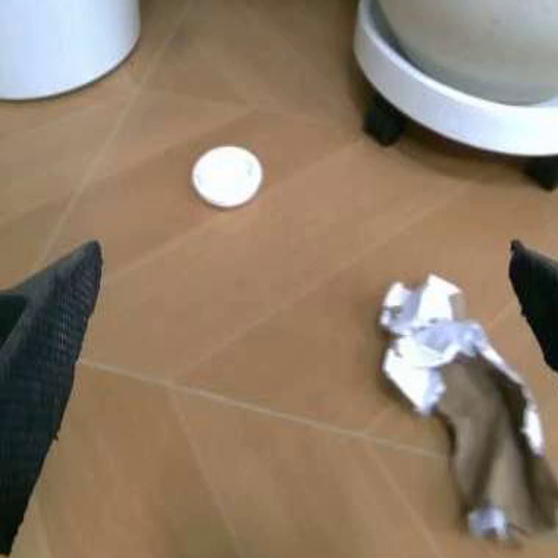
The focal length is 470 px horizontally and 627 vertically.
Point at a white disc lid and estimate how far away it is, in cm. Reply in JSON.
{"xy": [228, 174], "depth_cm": 66.5}
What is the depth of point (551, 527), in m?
0.406
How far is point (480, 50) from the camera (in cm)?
56.8
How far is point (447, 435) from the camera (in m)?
0.473
